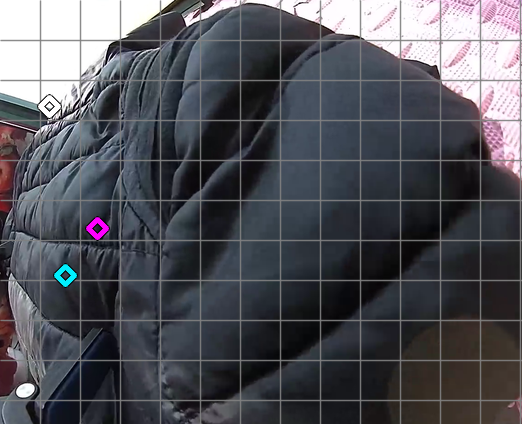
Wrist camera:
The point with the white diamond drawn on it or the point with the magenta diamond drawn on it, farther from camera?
point with the white diamond drawn on it
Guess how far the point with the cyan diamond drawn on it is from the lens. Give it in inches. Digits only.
3.4
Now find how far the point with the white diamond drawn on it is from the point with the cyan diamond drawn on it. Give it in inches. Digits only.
23.4
